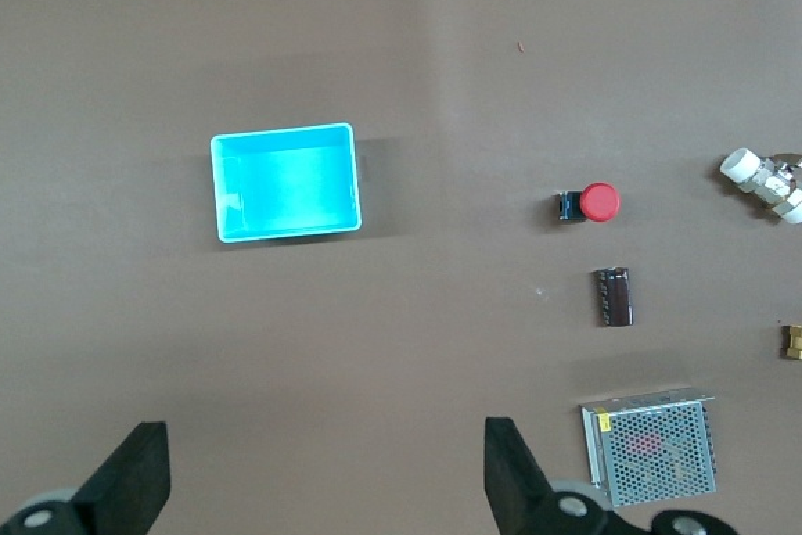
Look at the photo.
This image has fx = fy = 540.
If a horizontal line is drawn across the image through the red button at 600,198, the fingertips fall below it.
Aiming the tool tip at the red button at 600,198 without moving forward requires 24.1 centimeters right and 6.0 centimeters up.
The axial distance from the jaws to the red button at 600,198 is 36.4 centimeters.
